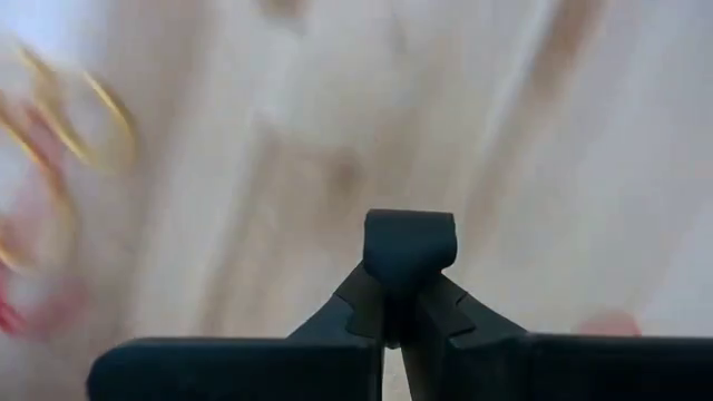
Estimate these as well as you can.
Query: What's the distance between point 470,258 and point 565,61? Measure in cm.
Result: 8.8
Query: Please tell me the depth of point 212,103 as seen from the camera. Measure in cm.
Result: 14.6
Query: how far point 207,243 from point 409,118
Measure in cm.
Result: 10.1
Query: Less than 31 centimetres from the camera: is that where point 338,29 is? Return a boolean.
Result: true
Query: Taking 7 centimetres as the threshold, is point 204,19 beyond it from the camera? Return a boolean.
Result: true
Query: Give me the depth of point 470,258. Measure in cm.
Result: 15.6
